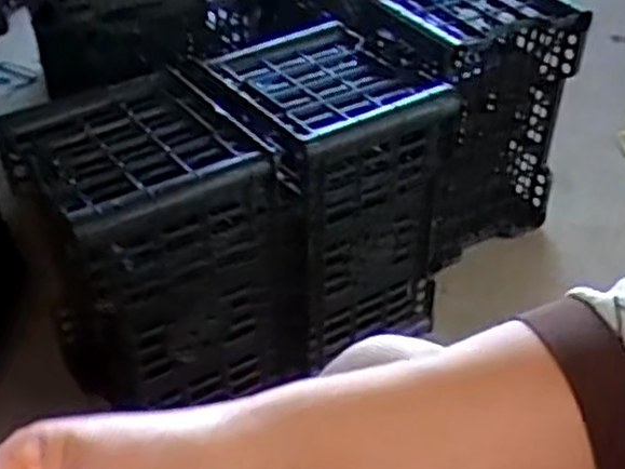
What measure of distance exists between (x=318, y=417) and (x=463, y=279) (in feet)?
3.662

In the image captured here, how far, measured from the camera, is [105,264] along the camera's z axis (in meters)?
0.829

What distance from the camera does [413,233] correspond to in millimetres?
1182

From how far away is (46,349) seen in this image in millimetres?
1171

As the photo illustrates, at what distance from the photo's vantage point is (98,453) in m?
0.294

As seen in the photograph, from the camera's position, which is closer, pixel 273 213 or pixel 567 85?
pixel 273 213

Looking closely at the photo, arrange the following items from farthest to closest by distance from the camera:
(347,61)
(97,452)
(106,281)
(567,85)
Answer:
(567,85) > (347,61) > (106,281) > (97,452)

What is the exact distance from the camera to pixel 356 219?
41.39 inches

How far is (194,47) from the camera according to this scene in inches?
56.27

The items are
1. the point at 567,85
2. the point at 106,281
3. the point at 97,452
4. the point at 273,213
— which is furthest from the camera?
the point at 567,85

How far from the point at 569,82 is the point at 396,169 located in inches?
21.44

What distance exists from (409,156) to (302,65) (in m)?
0.223

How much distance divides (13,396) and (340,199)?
0.544 metres

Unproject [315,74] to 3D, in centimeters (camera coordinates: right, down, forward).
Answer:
(0.5, -22.7, 113.0)

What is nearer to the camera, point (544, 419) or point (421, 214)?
point (544, 419)

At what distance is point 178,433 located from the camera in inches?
12.03

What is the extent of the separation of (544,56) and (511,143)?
18.5cm

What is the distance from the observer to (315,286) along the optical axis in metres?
1.064

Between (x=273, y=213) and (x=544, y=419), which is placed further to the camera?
(x=273, y=213)

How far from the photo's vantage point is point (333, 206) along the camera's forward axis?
1.013 metres

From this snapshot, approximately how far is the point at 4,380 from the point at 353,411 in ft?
3.067

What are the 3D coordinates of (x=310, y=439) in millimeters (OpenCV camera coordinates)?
(-1, 81, 317)

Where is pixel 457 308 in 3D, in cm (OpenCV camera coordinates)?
(24.0, 12.3, 131.5)
